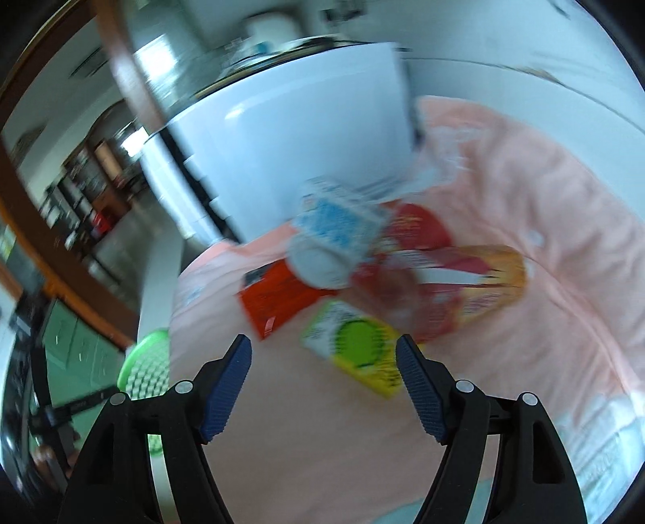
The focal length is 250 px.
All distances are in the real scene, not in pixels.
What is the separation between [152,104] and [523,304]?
3.852 ft

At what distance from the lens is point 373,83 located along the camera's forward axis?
0.226 m

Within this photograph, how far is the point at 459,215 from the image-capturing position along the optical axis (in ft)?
0.913

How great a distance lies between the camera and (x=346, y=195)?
25.5 cm

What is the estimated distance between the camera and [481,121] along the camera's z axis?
20.7 centimetres

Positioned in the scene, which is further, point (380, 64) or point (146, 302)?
point (146, 302)

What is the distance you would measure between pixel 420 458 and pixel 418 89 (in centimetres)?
46.3

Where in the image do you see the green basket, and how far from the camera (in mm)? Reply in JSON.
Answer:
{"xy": [145, 363], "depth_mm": 426}

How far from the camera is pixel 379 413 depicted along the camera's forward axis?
0.181 m

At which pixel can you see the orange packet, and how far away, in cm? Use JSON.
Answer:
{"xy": [278, 298], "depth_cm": 27.6}

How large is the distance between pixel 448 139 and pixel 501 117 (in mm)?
89

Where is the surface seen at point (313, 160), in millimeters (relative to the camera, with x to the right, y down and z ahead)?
(-8, -134, 280)

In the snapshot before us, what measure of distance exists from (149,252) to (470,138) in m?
2.630

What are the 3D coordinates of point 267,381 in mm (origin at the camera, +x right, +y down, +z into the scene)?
(-53, 113, 229)

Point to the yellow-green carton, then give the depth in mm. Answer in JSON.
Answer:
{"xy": [355, 347], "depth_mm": 184}

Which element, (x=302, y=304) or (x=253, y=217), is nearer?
(x=302, y=304)

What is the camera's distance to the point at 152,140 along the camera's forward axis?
26.7cm

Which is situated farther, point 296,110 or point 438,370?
point 296,110

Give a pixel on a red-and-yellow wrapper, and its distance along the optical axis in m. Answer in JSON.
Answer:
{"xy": [476, 270], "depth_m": 0.155}

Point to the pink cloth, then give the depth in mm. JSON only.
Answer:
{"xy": [524, 202], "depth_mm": 187}

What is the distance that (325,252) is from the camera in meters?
0.285

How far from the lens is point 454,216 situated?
0.923ft

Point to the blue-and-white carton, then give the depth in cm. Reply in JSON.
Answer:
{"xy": [339, 222], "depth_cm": 26.5}
